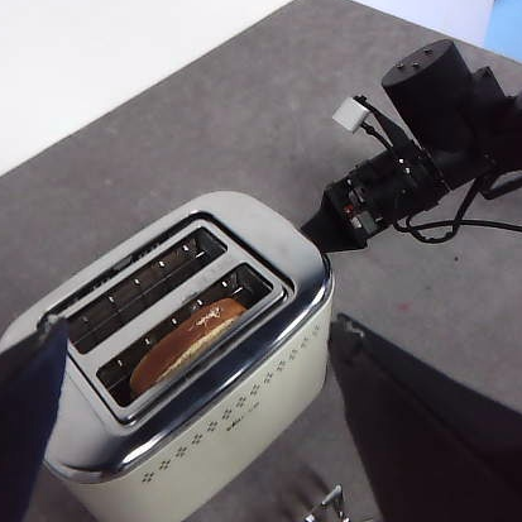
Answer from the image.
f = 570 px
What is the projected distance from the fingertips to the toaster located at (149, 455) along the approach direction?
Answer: 17.4 cm ahead.
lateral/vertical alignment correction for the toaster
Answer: Roughly 3.2 cm left and 19.6 cm down.
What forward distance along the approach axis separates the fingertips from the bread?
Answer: Something like 24.4 cm.
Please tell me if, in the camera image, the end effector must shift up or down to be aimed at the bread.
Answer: Camera frame says down.
